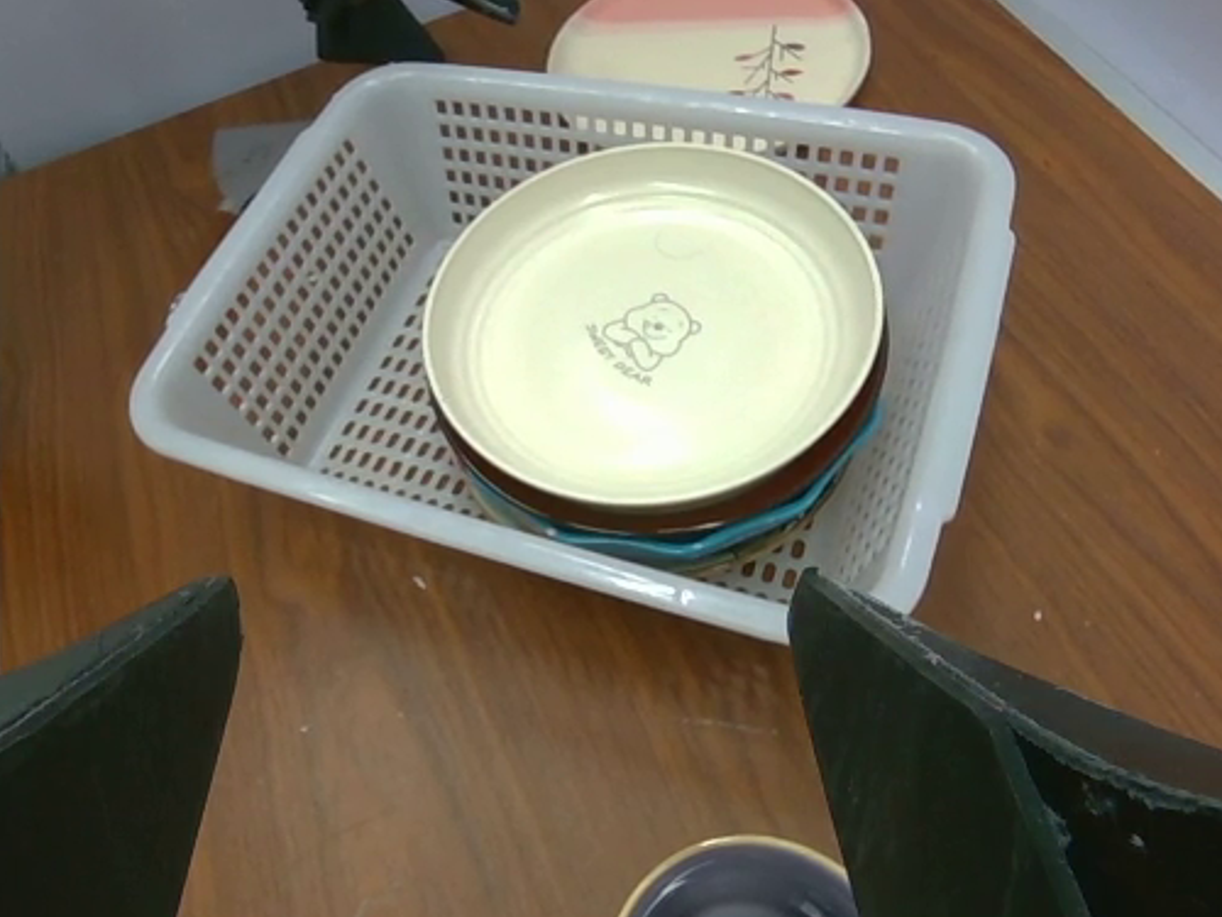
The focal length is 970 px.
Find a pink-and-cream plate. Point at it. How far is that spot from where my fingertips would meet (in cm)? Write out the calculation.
Where the fingertips would meet: at (511, 595), depth: about 14.9 cm
Pink-and-cream plate: at (736, 25), depth: about 64.8 cm
Forward = object depth - fingertip depth = 64.8 - 14.9 = 49.9 cm
Right of the fingertips: about 14.8 cm
Down from the fingertips: about -32.6 cm
Total distance = sqrt(forward^2 + right^2 + down^2) = sqrt(49.9^2 + 14.8^2 + (-32.6)^2) = 61.4 cm
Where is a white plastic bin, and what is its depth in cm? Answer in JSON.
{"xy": [282, 380], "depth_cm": 50.4}
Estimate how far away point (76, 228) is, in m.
0.677
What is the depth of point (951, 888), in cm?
9.4
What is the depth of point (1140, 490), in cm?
43.7
